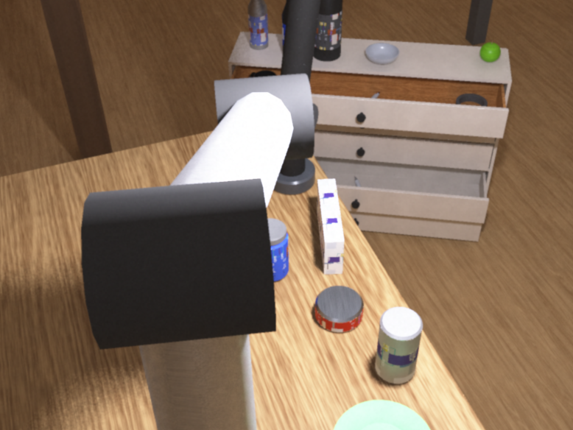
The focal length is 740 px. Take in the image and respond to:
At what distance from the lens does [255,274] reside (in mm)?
448

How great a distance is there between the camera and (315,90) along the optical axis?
7.732 feet

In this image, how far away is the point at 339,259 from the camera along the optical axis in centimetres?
135.7

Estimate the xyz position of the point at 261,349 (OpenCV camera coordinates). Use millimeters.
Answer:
(-43, 230, 1257)

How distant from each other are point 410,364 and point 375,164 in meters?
1.421

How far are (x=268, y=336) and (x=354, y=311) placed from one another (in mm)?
156

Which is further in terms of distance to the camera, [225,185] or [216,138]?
[216,138]

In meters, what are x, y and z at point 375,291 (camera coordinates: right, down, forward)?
(0.164, 0.140, 1.351)

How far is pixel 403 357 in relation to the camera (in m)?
1.149

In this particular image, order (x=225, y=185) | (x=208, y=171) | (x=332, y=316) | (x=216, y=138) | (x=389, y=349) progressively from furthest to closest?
(x=332, y=316), (x=389, y=349), (x=216, y=138), (x=208, y=171), (x=225, y=185)

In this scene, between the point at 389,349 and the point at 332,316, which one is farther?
the point at 332,316

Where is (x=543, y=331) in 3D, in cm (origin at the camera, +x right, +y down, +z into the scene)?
(76.9, 34.9, 220.0)

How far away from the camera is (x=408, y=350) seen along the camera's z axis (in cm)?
113.9

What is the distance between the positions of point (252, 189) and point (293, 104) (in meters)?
0.416

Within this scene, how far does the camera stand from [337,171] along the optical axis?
8.441ft

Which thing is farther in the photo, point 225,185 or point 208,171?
point 208,171

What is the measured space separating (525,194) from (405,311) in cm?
166.4

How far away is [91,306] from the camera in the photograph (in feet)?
1.451

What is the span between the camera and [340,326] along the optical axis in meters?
1.266

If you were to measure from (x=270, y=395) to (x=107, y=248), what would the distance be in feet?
2.620

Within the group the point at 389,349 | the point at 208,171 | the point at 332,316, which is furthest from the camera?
the point at 332,316

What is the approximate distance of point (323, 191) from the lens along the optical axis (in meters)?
1.428

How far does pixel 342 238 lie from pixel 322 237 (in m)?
0.070
